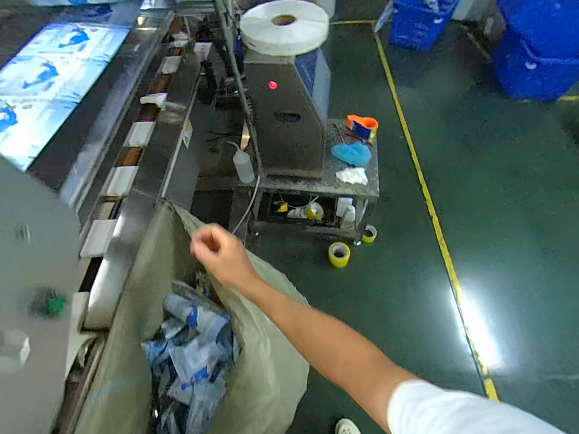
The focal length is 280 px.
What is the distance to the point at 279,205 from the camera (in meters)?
1.688

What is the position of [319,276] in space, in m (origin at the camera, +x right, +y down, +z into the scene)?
(0.188, 0.377, 1.761)

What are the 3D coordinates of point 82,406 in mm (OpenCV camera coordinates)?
(-372, 341, 501)

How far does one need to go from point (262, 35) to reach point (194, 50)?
1.685ft

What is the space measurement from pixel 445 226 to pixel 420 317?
2.248 feet

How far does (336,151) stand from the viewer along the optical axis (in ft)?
4.309

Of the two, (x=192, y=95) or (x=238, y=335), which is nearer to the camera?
(x=238, y=335)

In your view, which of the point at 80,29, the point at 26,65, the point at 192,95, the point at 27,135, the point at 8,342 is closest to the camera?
the point at 8,342

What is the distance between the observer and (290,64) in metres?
0.854

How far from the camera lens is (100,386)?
528mm

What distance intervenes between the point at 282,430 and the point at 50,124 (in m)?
0.849

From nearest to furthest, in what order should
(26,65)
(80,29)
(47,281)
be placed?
(47,281), (26,65), (80,29)

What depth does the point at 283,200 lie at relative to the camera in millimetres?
1666

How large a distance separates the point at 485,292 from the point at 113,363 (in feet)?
6.282

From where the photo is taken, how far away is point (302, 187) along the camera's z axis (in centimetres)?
129.6

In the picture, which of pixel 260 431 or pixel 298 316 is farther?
pixel 260 431

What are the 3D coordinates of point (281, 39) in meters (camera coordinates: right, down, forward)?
(-0.025, -0.557, 0.874)

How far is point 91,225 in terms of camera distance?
0.758m

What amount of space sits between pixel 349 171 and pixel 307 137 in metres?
0.256

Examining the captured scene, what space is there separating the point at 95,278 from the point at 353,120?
1.280 meters

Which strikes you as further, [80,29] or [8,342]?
[80,29]

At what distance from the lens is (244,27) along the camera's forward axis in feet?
2.893

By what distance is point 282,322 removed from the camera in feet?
1.588
